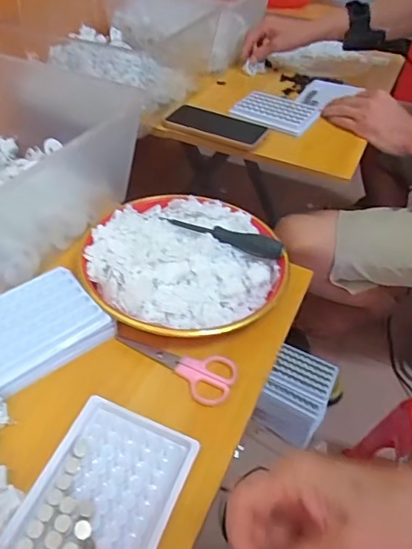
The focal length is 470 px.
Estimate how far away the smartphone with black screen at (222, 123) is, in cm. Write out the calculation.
Edge pixels: (170, 114), (262, 139)
Physical size ≈ 16.0 cm
Size in pixels = √((262 - 170)² + (139 - 114)²) = 95 px
Distance from the camera = focal length × physical size / size in pixels = 470 × 16.0 / 95 = 79.2 cm
